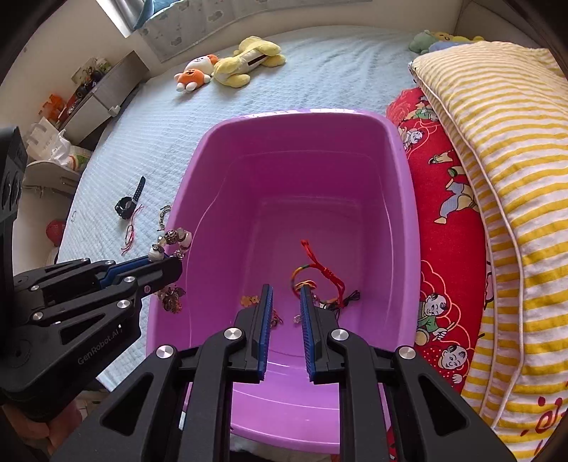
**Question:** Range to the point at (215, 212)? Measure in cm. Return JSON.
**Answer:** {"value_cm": 29.4}

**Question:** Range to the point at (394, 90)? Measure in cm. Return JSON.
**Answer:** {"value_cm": 43.7}

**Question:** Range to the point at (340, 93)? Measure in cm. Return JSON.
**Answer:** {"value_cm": 46.4}

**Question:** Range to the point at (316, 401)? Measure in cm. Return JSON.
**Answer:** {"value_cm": 20.3}

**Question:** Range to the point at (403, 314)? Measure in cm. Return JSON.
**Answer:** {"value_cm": 14.6}

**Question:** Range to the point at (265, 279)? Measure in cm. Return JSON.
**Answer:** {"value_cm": 37.0}

